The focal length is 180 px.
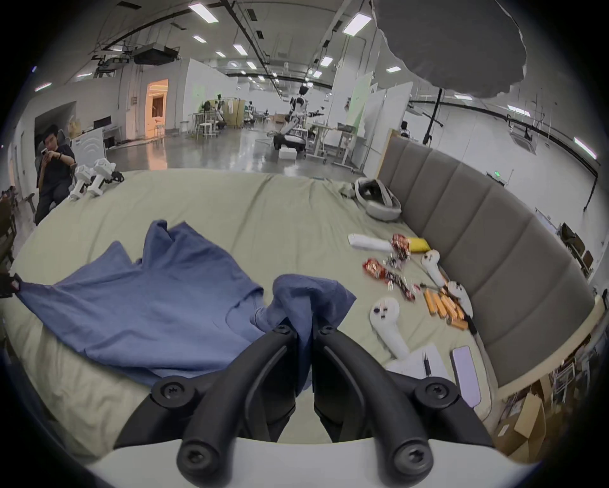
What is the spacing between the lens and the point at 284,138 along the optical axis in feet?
11.08

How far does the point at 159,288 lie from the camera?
0.27m

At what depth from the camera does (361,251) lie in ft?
1.64

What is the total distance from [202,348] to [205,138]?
18.014 feet

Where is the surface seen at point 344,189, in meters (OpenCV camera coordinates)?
(0.195, -0.270, 0.846)

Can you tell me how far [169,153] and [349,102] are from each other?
5.06 meters

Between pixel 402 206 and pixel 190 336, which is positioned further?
pixel 402 206

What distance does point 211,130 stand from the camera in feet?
13.40

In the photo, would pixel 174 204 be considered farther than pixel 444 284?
Yes

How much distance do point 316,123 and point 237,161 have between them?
2.00 metres

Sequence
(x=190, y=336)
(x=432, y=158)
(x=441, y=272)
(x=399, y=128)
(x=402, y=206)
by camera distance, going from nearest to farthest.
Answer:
(x=190, y=336)
(x=441, y=272)
(x=432, y=158)
(x=402, y=206)
(x=399, y=128)

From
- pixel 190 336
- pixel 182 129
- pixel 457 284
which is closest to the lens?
pixel 190 336

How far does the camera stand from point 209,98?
15.046ft

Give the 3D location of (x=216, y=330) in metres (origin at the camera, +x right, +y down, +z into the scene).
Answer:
(-0.141, 0.138, 0.247)

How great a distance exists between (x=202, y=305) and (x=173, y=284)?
0.266ft

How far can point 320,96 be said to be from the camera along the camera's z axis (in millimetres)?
4992

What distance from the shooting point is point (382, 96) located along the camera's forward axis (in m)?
2.35

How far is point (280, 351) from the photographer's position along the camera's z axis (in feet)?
0.24

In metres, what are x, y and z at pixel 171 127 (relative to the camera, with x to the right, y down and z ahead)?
(-4.770, -4.189, 4.372)

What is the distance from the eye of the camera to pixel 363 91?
8.849ft

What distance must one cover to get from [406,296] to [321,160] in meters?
3.65

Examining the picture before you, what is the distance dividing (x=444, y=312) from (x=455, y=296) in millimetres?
77

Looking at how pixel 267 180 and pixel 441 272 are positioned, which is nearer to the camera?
pixel 441 272
